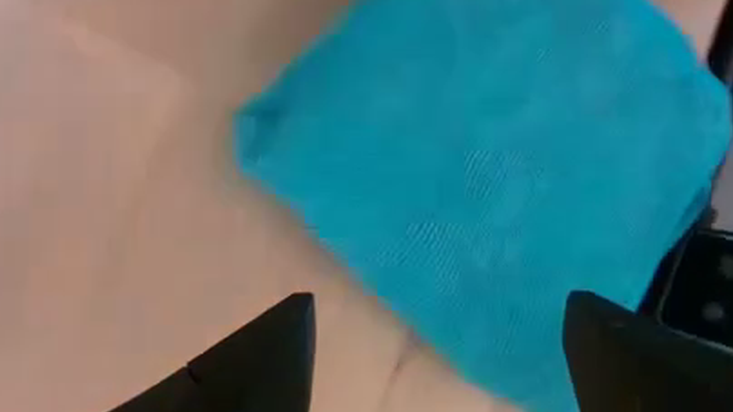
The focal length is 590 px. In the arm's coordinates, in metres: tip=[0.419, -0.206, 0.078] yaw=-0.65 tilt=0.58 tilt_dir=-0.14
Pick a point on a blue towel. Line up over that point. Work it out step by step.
Blue towel: pixel (496, 162)
Going straight down, the gripper lands at: (290, 270)
Offset right in the image ≈ 0.064 m
Offset up in the image ≈ 0.033 m
Image right, in the arm's axes = (cos(yaw), sin(yaw)) = (cos(-0.65), sin(-0.65)) = (0.796, -0.605)
Image up, in the arm's axes = (-sin(yaw), cos(yaw)) = (0.605, 0.796)
Move = offset right × image right + offset up × image up = 0.064 × (0.796, -0.605) + 0.033 × (0.605, 0.796) = (0.071, -0.012) m
Target = tip + move = (0.419, -0.206) + (0.071, -0.012) = (0.490, -0.218) m
Length of the move = √(0.071² + (-0.012)²) = 0.072 m
Lined up to begin with (within 0.02 m)? 0.072 ≥ 0.02, so no
